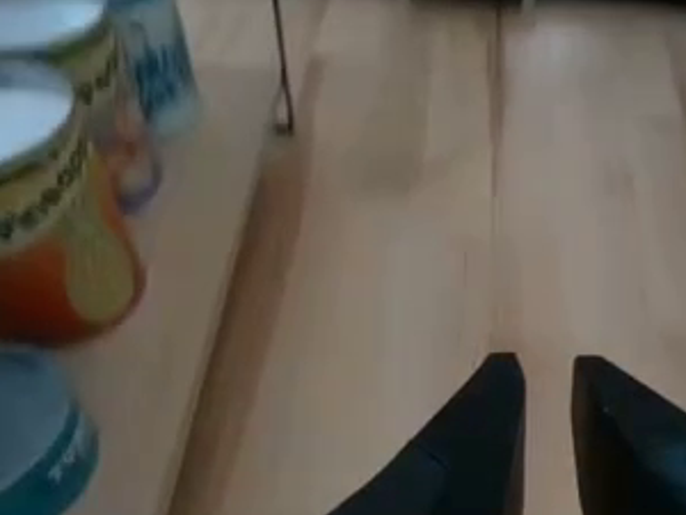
What depth does the camera see the spot at (632, 394) at?
(a) 3.3 inches (b) 1.7 inches
Answer: (a)
Can you tell me whether the spot at (591, 223) or the spot at (490, 92) is closer to the camera?
(a) the spot at (490, 92) (b) the spot at (591, 223)
Answer: (b)
Depth-wise, which is further back, the spot at (238, 339) or the spot at (474, 502)?
(a) the spot at (474, 502) (b) the spot at (238, 339)
Answer: (b)
Is the spot at (527, 42) or the spot at (234, 376) the nearer one?
(a) the spot at (527, 42) (b) the spot at (234, 376)
Answer: (b)
